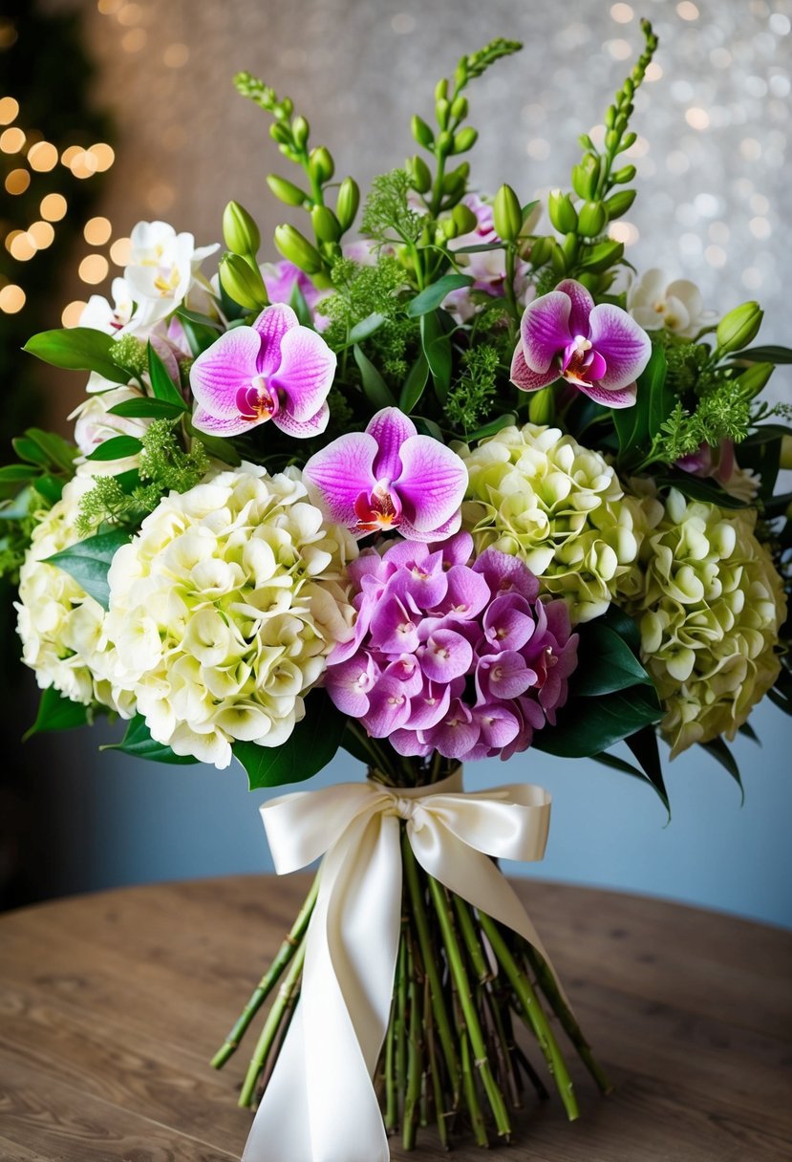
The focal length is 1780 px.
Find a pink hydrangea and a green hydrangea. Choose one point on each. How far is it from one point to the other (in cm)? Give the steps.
Pink hydrangea: at (451, 651), depth: about 105.8 cm
Green hydrangea: at (709, 619), depth: about 112.4 cm
Difference in the image plane: about 16.6 cm
Depth difference = 112.4 - 105.8 = 6.6 cm
Total distance = sqrt(difference in the image plane^2 + depth difference^2) = sqrt(16.6^2 + 6.6^2) = 17.9 cm
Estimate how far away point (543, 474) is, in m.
1.090
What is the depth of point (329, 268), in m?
1.175
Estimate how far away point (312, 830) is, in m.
1.205
